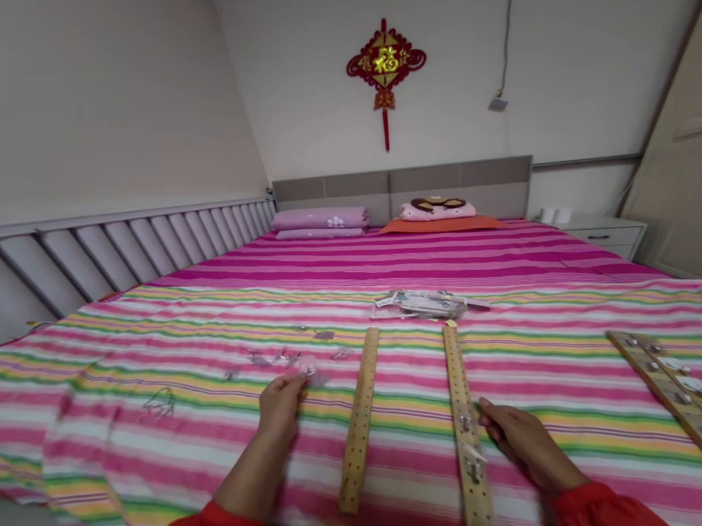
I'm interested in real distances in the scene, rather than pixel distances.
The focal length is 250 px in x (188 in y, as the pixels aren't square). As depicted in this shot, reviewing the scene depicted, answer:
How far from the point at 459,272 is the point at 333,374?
28.29 inches

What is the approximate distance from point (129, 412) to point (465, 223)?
6.170 ft

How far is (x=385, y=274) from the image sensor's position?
1.03 metres

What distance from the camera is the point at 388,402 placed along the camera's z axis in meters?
0.44

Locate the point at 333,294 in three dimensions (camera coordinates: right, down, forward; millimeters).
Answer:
(-60, 150, 890)

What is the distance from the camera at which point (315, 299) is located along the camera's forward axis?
2.833ft

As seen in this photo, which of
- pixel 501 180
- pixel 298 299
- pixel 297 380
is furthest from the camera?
pixel 501 180

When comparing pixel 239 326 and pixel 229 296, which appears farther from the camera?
pixel 229 296

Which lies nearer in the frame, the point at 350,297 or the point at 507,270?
the point at 350,297

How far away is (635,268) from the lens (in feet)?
3.18

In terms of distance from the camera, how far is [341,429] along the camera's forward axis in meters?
0.40

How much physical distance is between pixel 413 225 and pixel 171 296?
4.746 feet

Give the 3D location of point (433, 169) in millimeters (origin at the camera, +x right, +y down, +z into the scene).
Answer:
(629, -945, 1919)

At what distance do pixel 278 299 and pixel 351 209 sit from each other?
113.5 cm

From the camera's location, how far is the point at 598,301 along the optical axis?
0.69 meters

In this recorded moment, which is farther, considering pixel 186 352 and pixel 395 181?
pixel 395 181

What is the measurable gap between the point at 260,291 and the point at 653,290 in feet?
4.15

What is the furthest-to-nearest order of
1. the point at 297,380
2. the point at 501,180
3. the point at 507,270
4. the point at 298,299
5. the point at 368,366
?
1. the point at 501,180
2. the point at 507,270
3. the point at 298,299
4. the point at 368,366
5. the point at 297,380

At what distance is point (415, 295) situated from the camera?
0.76 metres

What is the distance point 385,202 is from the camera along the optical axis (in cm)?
209.6

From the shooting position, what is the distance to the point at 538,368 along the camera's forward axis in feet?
1.60

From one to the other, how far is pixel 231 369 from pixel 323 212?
1441mm

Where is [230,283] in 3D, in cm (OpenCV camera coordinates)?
(-51.4, 11.6, 107.9)
